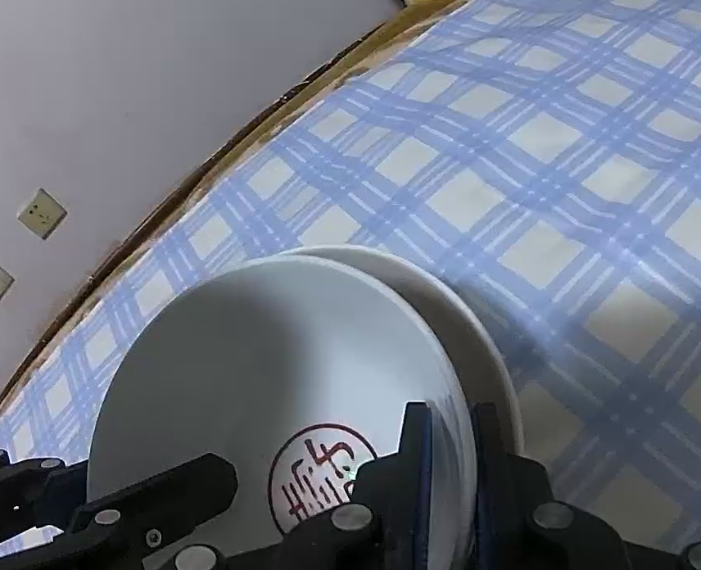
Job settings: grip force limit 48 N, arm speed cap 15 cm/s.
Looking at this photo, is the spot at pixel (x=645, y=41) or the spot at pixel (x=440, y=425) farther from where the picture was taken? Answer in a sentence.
Of the two, the spot at pixel (x=645, y=41) and the spot at pixel (x=440, y=425), the farther is the spot at pixel (x=645, y=41).
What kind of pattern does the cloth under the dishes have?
A plaid check pattern
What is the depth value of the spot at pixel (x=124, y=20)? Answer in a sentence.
Judging by eye, the spot at pixel (x=124, y=20) is 32.2 inches from the camera.
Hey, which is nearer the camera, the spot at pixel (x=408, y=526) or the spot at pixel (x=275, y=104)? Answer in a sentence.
The nearer to the camera, of the spot at pixel (x=408, y=526) and the spot at pixel (x=275, y=104), is the spot at pixel (x=408, y=526).
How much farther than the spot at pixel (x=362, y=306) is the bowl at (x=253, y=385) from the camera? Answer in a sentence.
The distance from the camera to the bowl at (x=253, y=385) exceeds that to the spot at pixel (x=362, y=306) by 1.1 inches.
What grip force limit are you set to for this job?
48 N
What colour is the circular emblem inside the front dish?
Dark red
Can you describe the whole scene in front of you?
Two pale bowls sit close together at my black gripper fingers, and the front one has a round emblem with character-like markings inside. They are over a blue and white checked cloth. Behind it is a plain wall with a power socket on it, and the view is tilted.
